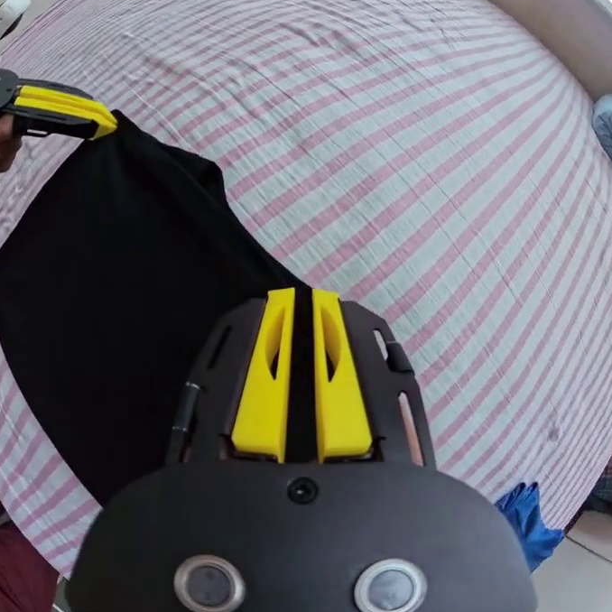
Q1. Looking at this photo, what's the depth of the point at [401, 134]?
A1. 21.8 cm

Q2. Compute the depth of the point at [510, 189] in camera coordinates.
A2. 22.4 cm

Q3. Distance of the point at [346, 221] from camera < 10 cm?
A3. No

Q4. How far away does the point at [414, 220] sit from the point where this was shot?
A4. 21.4 cm

